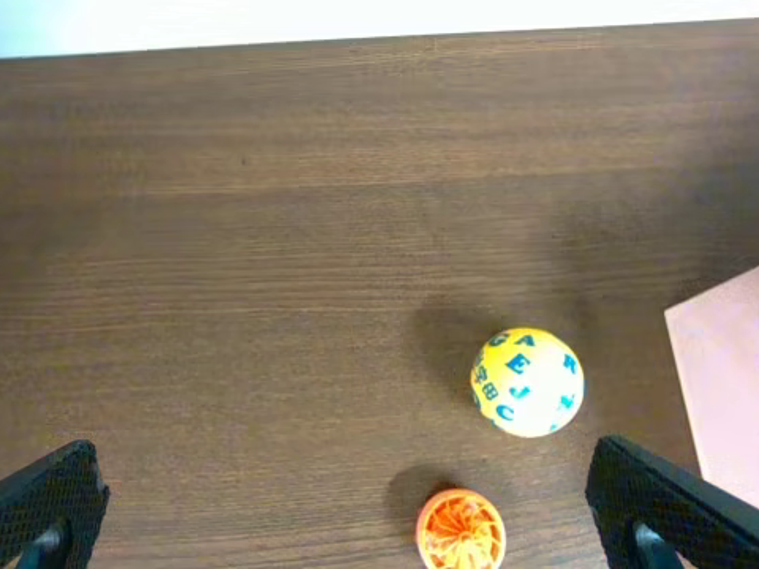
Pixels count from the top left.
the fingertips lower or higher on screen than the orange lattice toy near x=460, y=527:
higher
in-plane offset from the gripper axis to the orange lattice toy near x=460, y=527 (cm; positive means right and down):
6.3, 18.7
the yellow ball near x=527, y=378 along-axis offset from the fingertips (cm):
17.0
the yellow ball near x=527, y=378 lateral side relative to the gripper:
right
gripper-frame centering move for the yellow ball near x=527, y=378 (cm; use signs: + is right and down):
10.0, 10.5
